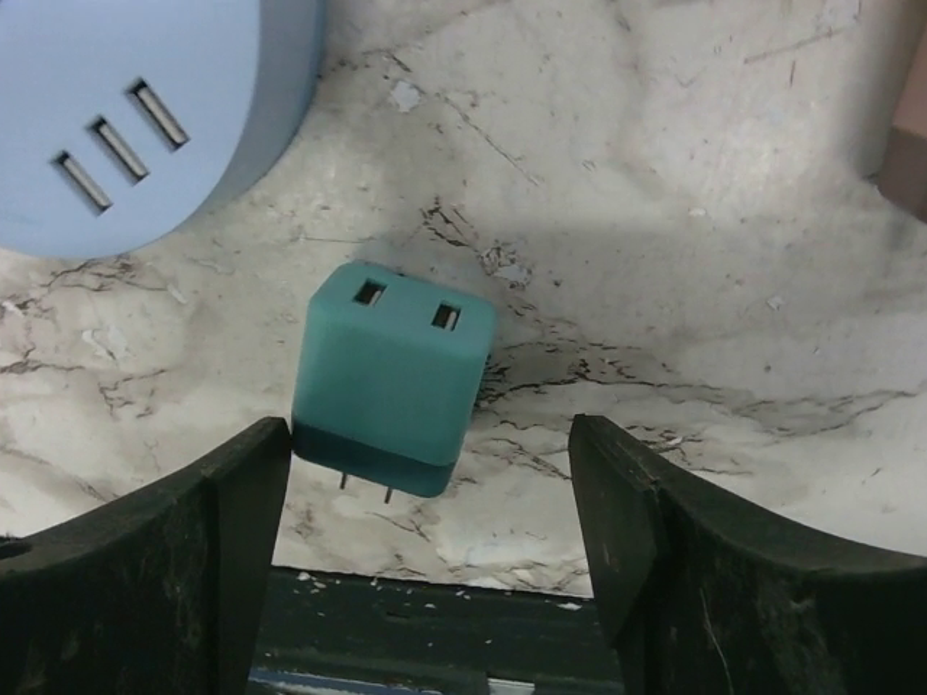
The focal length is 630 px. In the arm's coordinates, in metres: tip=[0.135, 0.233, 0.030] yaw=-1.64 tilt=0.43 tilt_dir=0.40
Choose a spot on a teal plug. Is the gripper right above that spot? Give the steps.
Teal plug: pixel (399, 333)
Going straight down, the gripper lands at: (432, 429)
Gap right in the picture ≈ -0.005 m
Gap up in the picture ≈ 0.029 m
Picture right, in the arm's axes = (cos(yaw), sin(yaw)) = (cos(-1.64), sin(-1.64)) = (-0.069, -0.998)
Picture up, in the arm's axes = (-sin(yaw), cos(yaw)) = (0.998, -0.069)
Move = gap right * picture right + gap up * picture up = -0.005 * (-0.069, -0.998) + 0.029 * (0.998, -0.069) = (0.029, 0.003) m
Target = tip + move = (0.135, 0.233) + (0.029, 0.003) = (0.164, 0.236) m
Length of the move = sqrt(0.029^2 + 0.003^2) = 0.029 m
Lined up (within 0.02 m)? 0.029 >= 0.02, so no
